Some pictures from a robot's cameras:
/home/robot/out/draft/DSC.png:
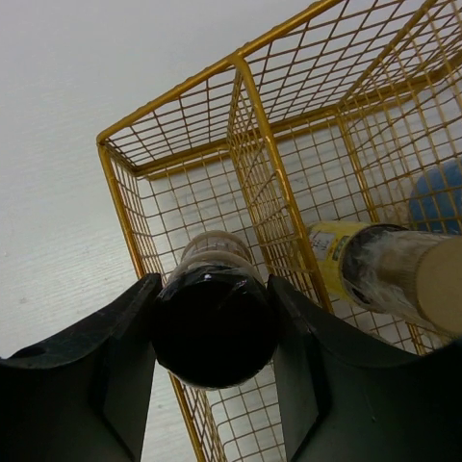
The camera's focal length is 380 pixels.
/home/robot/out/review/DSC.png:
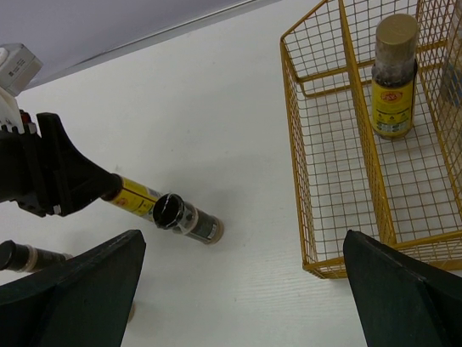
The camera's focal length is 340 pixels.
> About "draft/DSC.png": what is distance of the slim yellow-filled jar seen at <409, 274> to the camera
Somewhere near 108 millimeters.
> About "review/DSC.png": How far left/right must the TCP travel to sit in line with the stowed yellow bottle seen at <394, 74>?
Looks like 123 millimeters right.
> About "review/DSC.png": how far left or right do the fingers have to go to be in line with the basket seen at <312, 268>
That's 58 millimeters right.
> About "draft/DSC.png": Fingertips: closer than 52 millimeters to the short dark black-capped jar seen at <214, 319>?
yes
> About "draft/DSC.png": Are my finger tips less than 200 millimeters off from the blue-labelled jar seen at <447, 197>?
yes
